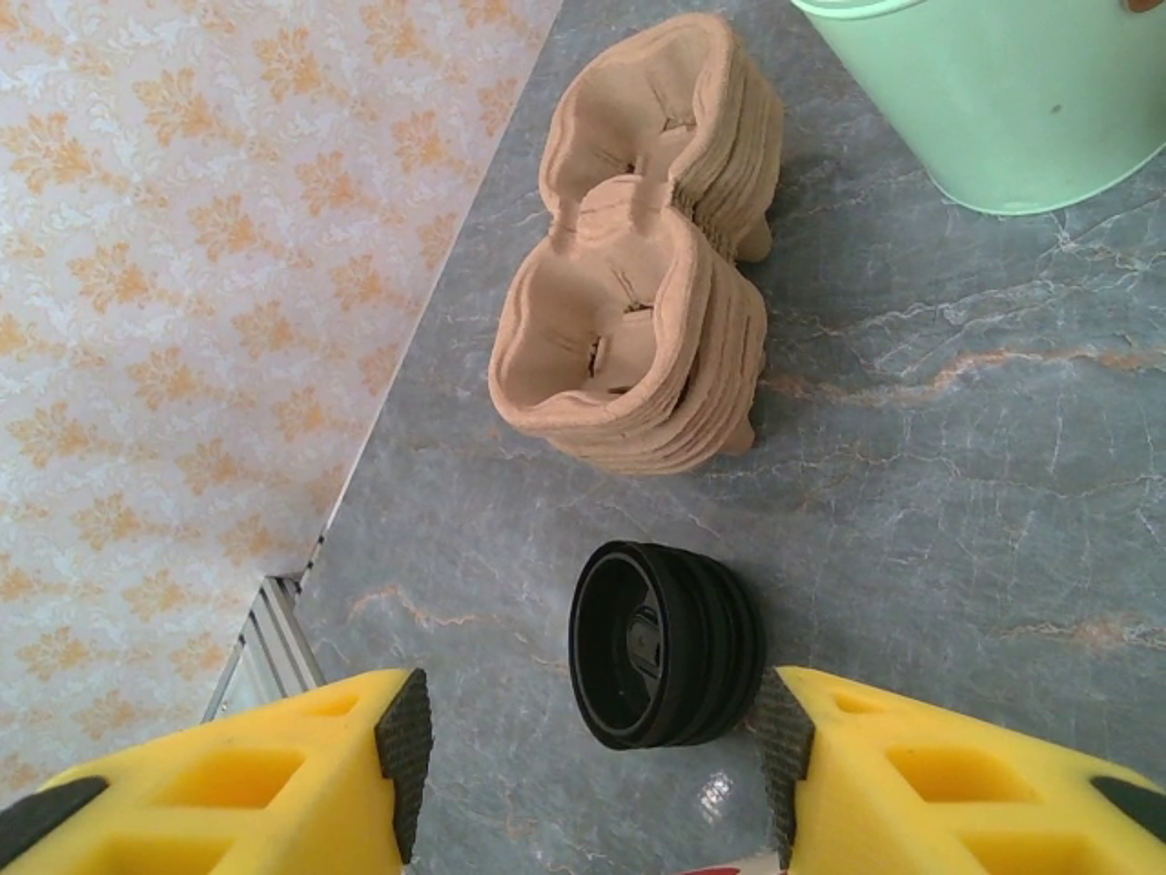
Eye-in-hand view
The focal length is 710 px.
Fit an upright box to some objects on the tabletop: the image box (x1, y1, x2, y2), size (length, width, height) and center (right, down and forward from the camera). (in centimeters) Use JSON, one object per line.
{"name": "black plastic cup", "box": [568, 541, 765, 749], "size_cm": [8.7, 8.3, 7.5], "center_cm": [3.6, 9.6, 33.0]}

